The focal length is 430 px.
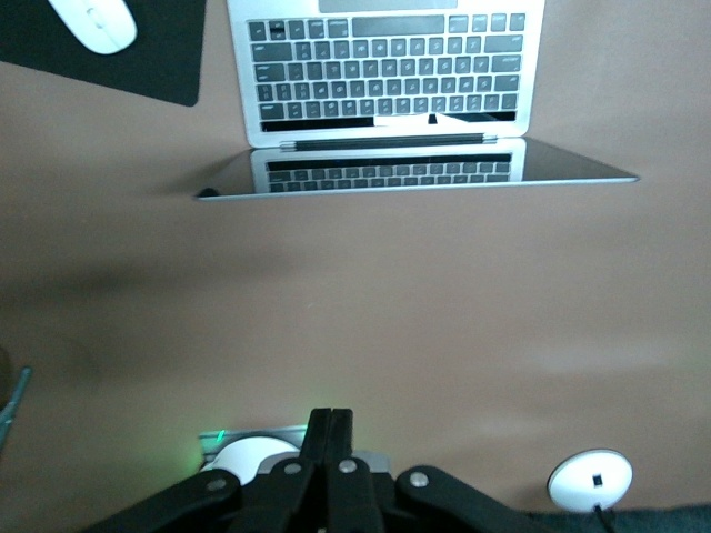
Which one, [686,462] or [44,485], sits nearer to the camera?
[44,485]

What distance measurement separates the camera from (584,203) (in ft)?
1.68

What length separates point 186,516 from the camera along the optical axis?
9.7 centimetres

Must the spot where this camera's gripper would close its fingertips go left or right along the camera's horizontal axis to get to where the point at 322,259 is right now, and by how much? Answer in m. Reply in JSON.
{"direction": "left", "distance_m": 0.034}

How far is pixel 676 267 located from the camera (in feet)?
1.82

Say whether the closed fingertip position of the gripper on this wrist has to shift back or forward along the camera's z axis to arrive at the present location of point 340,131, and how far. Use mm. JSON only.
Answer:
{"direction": "forward", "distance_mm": 293}

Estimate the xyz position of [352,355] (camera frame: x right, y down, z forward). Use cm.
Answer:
(-0.9, 11.6, 59.2)

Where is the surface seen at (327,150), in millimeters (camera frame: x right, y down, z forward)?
(-33, -127, 453)

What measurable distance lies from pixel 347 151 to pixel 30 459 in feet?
2.18

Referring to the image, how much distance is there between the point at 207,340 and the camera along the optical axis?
1.870 ft

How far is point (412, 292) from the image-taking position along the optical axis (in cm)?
55.4

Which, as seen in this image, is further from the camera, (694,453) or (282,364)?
(694,453)

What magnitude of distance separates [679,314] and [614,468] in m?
0.29

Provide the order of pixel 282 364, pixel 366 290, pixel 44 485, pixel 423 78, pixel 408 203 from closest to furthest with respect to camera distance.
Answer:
1. pixel 423 78
2. pixel 408 203
3. pixel 366 290
4. pixel 282 364
5. pixel 44 485

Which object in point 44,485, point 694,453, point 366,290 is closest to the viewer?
point 366,290

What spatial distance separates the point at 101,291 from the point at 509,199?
0.51 meters

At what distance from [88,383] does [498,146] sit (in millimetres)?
611

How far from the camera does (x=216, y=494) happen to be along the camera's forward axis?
0.343 ft

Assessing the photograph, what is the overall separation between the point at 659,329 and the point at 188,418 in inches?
26.98

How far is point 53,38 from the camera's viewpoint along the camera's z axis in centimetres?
41.1

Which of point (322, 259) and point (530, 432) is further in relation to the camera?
point (530, 432)

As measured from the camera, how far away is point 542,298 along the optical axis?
1.860 ft

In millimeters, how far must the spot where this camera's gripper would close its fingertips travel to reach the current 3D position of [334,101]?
367

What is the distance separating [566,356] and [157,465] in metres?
0.64

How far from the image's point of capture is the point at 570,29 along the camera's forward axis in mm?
430

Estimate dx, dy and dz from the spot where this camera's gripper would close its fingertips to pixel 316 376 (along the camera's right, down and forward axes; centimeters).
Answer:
(-5.0, 8.6, 44.0)

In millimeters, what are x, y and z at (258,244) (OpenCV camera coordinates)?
(-120, -32, 515)
